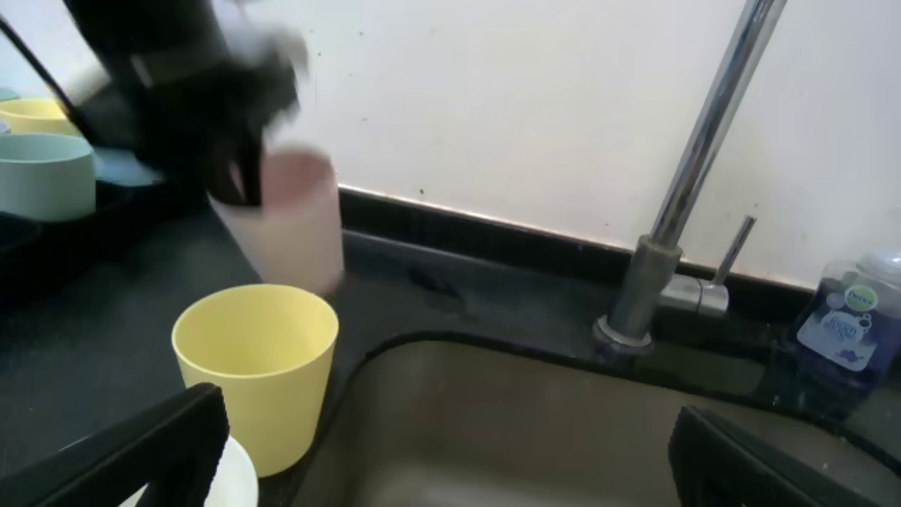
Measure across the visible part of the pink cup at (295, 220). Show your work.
Real span: about 8.9 cm
Edges: (262, 170), (337, 284)
Apparent span = sqrt((337 - 262)^2 + (284 - 170)^2) = 136 px
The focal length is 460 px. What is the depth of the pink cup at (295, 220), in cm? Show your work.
Distance from the camera = focal length * real span / apparent span = 460 * 8.9 / 136 = 30.1 cm
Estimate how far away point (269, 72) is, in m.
0.242
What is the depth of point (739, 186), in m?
0.481
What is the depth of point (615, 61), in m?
0.440
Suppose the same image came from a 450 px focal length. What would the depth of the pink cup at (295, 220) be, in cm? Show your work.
Distance from the camera = focal length * real span / apparent span = 450 * 8.9 / 136 = 29.4 cm
